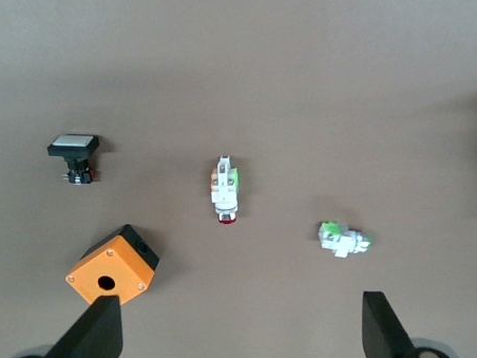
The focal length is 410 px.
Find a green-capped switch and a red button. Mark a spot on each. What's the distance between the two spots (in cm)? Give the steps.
Green-capped switch: pixel (343, 240), depth ≈ 51.3 cm
Red button: pixel (226, 196), depth ≈ 49.5 cm
Gap across the image ≈ 15.5 cm
Depth gap = 51.3 - 49.5 = 1.8 cm
Total distance = √(gap across the image² + depth gap²) = √(15.5² + 1.8²) = 15.6 cm
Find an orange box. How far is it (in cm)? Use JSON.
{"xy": [114, 266], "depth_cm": 48.9}
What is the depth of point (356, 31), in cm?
46.8
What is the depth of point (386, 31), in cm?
46.8
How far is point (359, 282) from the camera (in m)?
0.574
